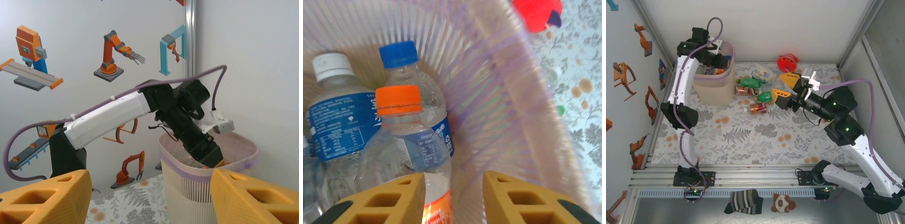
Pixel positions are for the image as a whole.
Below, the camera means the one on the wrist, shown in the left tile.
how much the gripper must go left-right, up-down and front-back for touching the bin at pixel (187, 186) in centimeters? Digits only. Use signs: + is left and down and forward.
(-9.1, +29.6, +25.6)
